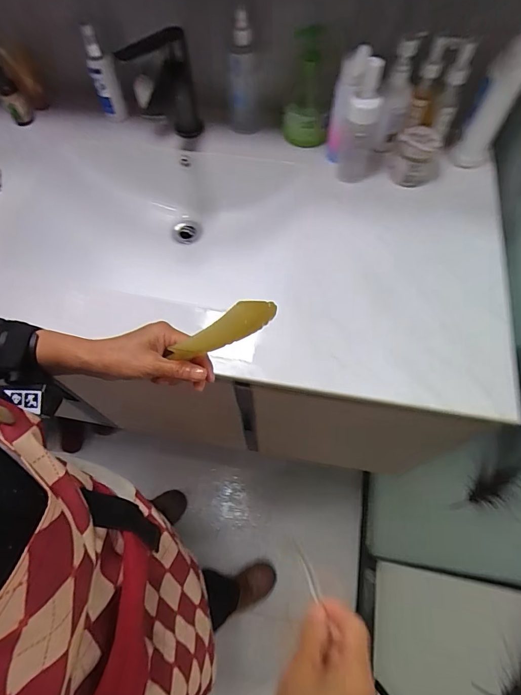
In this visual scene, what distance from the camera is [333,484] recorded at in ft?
4.128

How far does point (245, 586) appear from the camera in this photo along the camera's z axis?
1079mm

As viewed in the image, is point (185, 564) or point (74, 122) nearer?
point (185, 564)

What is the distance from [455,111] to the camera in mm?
644

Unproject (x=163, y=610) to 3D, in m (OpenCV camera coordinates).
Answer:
(-0.145, 0.393, 0.580)

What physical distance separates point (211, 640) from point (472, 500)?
480 millimetres

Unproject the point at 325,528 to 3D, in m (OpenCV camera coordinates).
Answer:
(0.203, 0.570, 1.238)

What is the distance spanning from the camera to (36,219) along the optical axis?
75.1 centimetres

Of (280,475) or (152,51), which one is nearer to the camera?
(152,51)

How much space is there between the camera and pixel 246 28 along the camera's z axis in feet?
2.006

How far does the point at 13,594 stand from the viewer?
0.578 feet

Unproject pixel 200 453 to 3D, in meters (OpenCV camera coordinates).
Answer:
(-0.198, 0.348, 1.285)

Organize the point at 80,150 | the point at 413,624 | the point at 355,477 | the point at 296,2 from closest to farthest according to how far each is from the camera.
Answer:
1. the point at 296,2
2. the point at 80,150
3. the point at 413,624
4. the point at 355,477

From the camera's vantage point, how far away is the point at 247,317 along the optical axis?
0.336 metres

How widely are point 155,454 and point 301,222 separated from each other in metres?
0.895

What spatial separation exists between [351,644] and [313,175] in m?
0.656

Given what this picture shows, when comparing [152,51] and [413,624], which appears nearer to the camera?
[152,51]

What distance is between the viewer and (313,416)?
76.4 cm

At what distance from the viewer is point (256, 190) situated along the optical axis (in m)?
0.744

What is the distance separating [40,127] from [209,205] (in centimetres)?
36.0

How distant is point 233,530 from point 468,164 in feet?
3.708

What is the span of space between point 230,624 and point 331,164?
1192 millimetres

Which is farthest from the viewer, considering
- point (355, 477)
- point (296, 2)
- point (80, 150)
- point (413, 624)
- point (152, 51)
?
point (355, 477)
